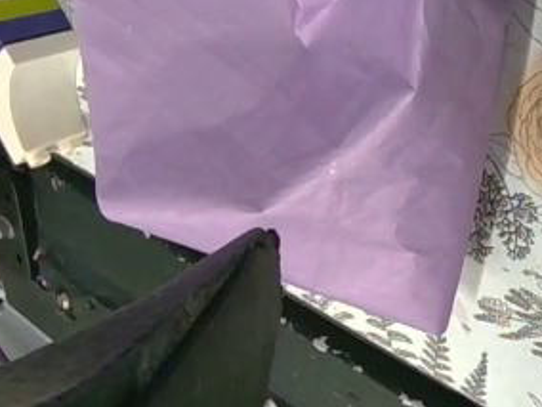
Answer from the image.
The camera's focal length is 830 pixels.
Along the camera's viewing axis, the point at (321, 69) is 0.23 m out.
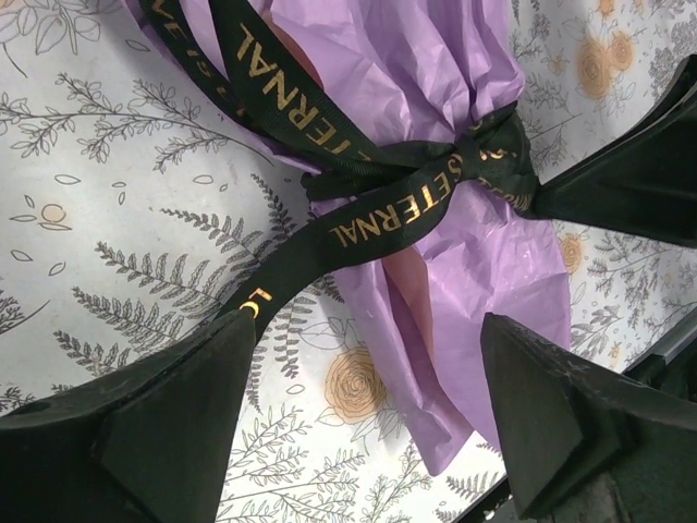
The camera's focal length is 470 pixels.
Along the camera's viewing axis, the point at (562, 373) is 0.09 m out.
